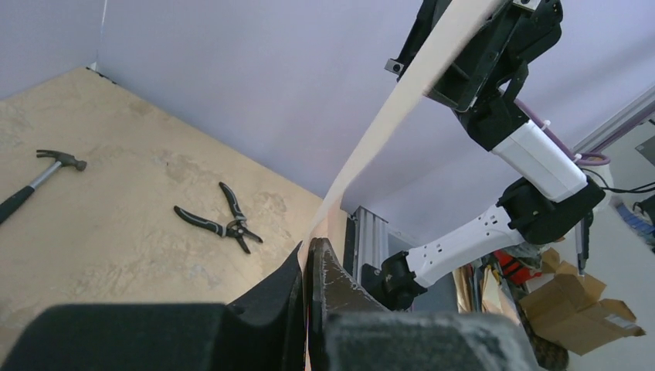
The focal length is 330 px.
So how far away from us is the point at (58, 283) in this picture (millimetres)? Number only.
437
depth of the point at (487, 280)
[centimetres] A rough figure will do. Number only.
93
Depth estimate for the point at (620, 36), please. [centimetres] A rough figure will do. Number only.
62
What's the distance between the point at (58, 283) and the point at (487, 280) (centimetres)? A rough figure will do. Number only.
96
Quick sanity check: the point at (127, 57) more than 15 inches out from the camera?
Yes
